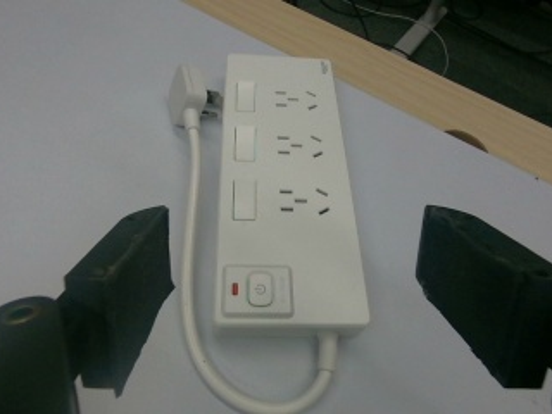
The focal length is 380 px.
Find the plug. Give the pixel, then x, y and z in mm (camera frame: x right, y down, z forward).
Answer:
[188, 88], at (-61, -82, 258)

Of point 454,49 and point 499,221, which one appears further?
point 454,49

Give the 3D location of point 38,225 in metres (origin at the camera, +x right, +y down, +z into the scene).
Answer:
(-0.152, 0.012, 0.232)

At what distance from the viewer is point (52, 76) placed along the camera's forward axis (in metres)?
0.30

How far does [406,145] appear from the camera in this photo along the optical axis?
0.30 metres

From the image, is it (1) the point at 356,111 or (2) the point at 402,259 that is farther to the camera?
(1) the point at 356,111

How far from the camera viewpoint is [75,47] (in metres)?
0.32

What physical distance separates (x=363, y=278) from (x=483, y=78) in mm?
1487

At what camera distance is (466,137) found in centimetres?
34.6

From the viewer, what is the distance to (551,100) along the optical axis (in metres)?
1.39

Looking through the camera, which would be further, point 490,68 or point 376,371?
point 490,68

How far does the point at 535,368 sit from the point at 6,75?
0.37 metres

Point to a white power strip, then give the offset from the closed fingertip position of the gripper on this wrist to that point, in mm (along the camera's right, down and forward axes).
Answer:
(292, 181), offset (6, -22, 129)

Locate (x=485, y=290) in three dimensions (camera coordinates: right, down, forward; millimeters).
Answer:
(43, 17, 78)

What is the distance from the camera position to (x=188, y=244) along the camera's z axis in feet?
0.74

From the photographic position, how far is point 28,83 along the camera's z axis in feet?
0.95

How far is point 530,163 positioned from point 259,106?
0.810 ft

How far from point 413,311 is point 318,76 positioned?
0.18 metres

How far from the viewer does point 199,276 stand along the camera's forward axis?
0.23 metres
